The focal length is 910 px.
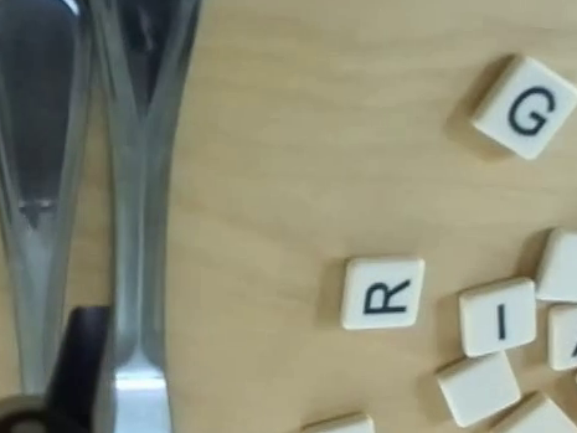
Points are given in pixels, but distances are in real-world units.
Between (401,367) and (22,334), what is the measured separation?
9.7cm

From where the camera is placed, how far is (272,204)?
8.24 inches

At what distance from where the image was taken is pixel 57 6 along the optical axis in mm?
172

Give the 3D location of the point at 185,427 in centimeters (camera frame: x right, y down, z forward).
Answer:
(-2.7, 5.4, 23.1)

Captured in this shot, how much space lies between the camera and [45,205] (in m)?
0.190

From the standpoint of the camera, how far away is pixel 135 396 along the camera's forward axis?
0.219 m

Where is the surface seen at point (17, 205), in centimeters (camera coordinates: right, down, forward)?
(-5.7, -0.2, 18.8)

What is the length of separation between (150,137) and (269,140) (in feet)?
0.091

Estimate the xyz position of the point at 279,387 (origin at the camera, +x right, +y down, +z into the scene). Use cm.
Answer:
(-0.3, 4.4, 23.3)

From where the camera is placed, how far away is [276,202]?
20.9 cm

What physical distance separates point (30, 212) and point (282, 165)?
0.186 feet

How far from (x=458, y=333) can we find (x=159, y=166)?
9.4 centimetres

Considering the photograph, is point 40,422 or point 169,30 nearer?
point 40,422

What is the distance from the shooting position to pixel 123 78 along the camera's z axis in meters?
0.181

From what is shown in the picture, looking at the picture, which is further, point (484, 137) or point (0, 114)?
point (484, 137)

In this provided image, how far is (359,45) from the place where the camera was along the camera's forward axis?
0.648 ft

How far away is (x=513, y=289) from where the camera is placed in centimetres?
23.3

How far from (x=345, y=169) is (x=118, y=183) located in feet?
0.171

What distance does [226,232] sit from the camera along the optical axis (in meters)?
0.209

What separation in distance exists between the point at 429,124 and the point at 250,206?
0.045m

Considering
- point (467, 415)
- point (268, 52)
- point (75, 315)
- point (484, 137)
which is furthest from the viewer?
point (467, 415)

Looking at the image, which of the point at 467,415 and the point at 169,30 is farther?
the point at 467,415

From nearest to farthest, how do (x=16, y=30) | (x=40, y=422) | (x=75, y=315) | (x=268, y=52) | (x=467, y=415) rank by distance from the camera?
1. (x=40, y=422)
2. (x=75, y=315)
3. (x=16, y=30)
4. (x=268, y=52)
5. (x=467, y=415)
